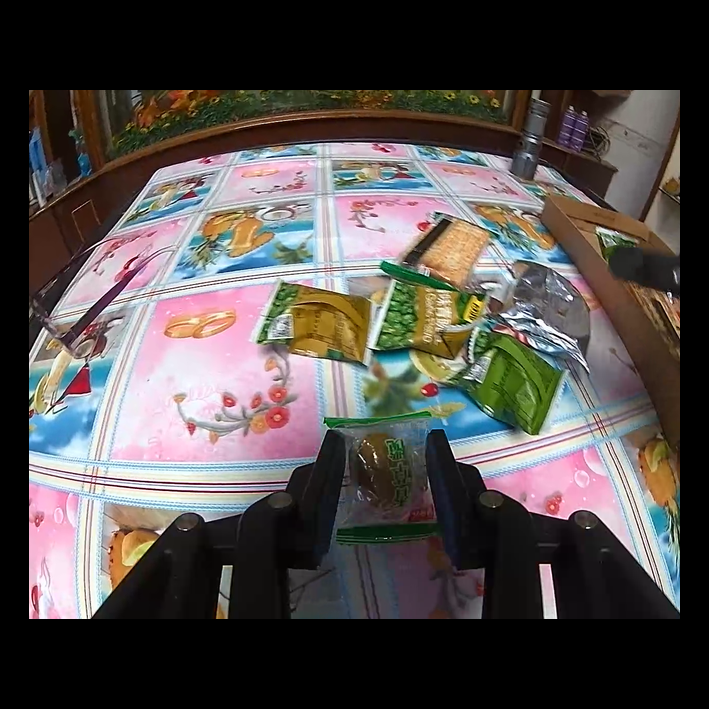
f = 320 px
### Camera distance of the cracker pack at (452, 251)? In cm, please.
21.2

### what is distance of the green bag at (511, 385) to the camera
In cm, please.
13.7

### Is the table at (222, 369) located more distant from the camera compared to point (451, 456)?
yes

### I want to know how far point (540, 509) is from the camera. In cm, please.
11.7

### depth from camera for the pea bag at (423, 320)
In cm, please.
16.5

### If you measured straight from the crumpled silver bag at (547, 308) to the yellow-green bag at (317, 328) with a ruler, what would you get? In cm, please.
14.2

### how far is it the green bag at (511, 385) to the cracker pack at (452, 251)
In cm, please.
11.6

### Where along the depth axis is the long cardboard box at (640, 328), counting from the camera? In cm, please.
16.0

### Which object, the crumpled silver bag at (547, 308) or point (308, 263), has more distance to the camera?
point (308, 263)

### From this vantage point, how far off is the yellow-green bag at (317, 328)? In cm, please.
17.1

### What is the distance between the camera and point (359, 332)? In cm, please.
16.7

